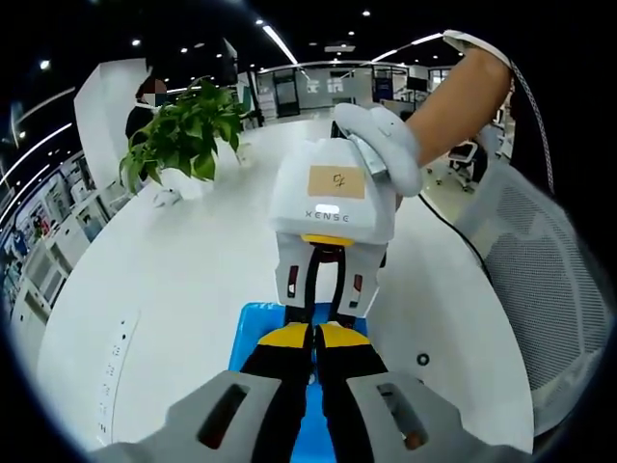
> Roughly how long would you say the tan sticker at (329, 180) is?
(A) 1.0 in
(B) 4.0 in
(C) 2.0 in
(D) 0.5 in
A
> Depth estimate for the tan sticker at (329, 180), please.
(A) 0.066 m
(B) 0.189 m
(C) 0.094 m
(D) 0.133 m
C
